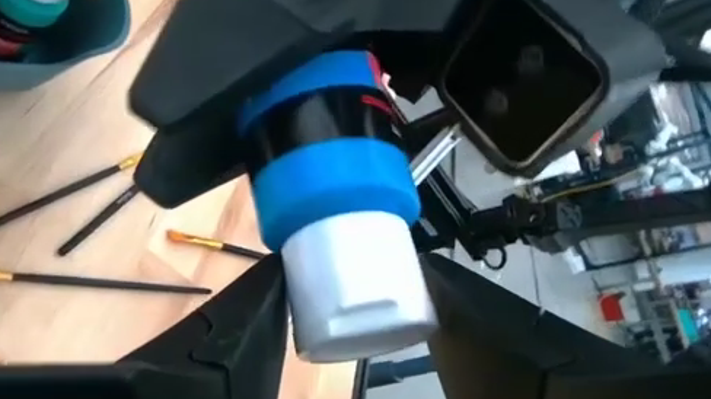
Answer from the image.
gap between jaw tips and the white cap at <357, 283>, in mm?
~23 mm.
